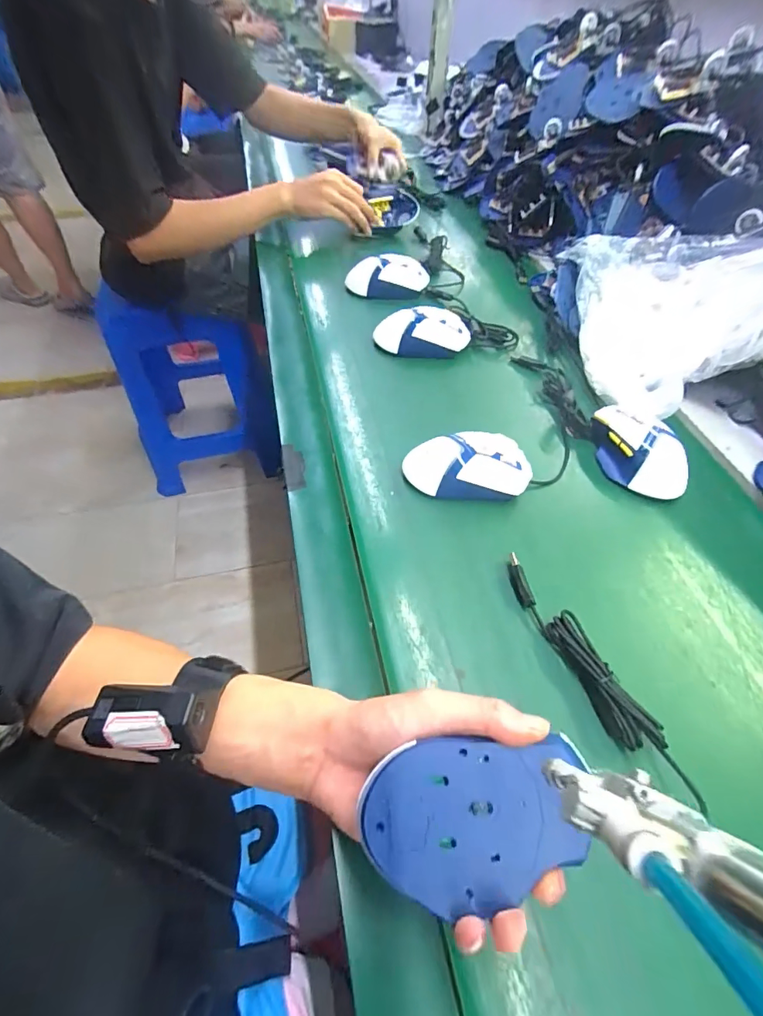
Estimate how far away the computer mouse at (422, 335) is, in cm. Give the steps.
Opposite edges: (372, 335), (471, 337)
True span ≈ 13.2 cm
Apparent span = sqrt((471 - 372)^2 + (337 - 335)^2) = 99 px
Focal length ≈ 450 px
Depth = focal length * true span / apparent span = 450 * 13.2 / 99 = 60.0 cm
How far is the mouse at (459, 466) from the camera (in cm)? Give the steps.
Opposite edges: (401, 466), (531, 466)
True span ≈ 12.8 cm
Apparent span = 531 - 401 = 130 px
Depth = focal length * true span / apparent span = 450 * 12.8 / 130 = 44.3 cm
